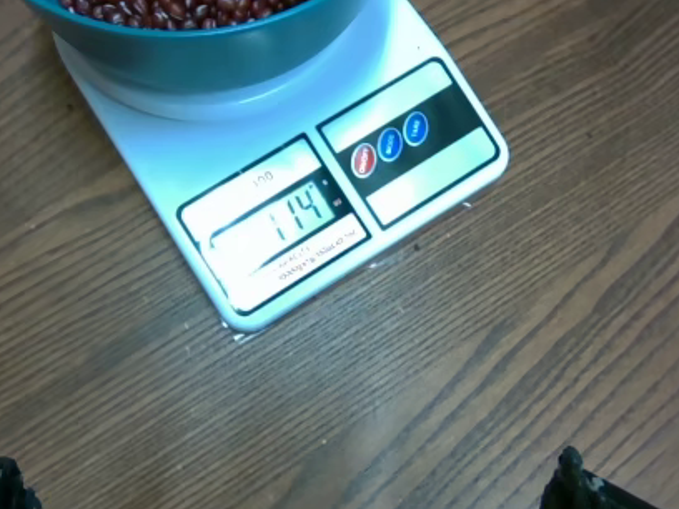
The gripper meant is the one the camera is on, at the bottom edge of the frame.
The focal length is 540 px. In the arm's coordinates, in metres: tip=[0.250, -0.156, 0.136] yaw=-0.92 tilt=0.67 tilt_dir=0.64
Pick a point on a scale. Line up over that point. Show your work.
Scale: pixel (297, 167)
Where the gripper would land: (287, 446)
Gap right in the picture ~ 0.002 m
Gap up in the picture ~ 0.119 m
Picture right, in the arm's axes = (cos(yaw), sin(yaw)) = (cos(-0.92), sin(-0.92)) = (0.606, -0.796)
Picture up, in the arm's axes = (-sin(yaw), cos(yaw)) = (0.796, 0.606)
Move = gap right * picture right + gap up * picture up = 0.002 * (0.606, -0.796) + 0.119 * (0.796, 0.606) = (0.096, 0.071) m
Target = tip + move = (0.250, -0.156) + (0.096, 0.071) = (0.346, -0.085) m
Length of the move = sqrt(0.096**2 + 0.071**2) = 0.119 m
Lined up already (within 0.02 m)? 0.119 >= 0.02, so no
